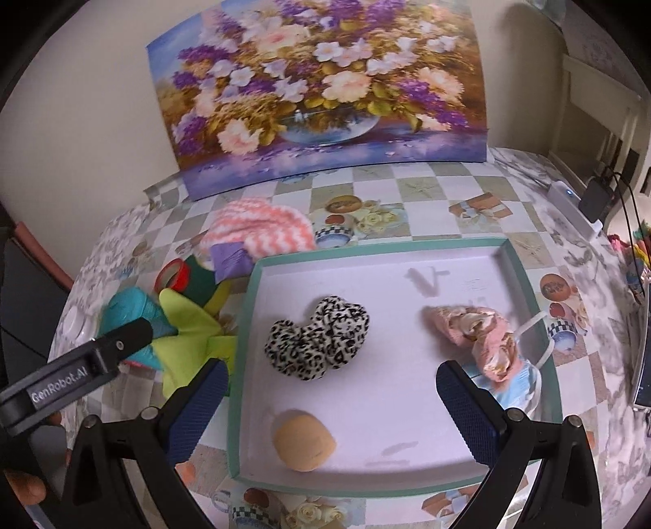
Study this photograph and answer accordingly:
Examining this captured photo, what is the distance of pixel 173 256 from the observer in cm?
36.9

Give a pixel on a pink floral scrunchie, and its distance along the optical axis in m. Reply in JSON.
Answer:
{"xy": [478, 331], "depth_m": 0.171}

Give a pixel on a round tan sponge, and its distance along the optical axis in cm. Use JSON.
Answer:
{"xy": [303, 446], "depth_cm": 17.5}

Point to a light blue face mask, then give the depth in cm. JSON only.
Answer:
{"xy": [525, 378], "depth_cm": 16.1}

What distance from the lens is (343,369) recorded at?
0.721 ft

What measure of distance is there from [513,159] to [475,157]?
110mm

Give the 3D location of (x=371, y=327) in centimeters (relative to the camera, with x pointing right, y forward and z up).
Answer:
(4.0, 23.6, -4.0)

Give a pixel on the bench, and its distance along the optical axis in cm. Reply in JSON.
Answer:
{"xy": [427, 191], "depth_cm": 32.7}

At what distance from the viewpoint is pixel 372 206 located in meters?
0.329

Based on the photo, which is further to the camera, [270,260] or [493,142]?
[493,142]

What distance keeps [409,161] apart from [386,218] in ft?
0.511

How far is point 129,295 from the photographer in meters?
0.215

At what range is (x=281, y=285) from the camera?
28.3cm

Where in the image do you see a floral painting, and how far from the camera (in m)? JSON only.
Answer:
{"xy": [322, 85], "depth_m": 0.302}

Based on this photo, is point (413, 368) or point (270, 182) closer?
point (413, 368)

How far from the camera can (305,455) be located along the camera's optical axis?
0.171 metres

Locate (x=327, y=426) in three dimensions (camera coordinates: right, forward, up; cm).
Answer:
(-0.2, 19.4, -12.2)

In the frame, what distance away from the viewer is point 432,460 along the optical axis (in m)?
0.160

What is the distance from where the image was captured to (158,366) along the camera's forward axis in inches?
9.16

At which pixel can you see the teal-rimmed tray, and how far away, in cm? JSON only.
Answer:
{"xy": [243, 325], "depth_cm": 23.6}

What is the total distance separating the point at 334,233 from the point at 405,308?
136mm

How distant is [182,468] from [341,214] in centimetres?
37.8

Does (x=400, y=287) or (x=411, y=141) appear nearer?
(x=400, y=287)
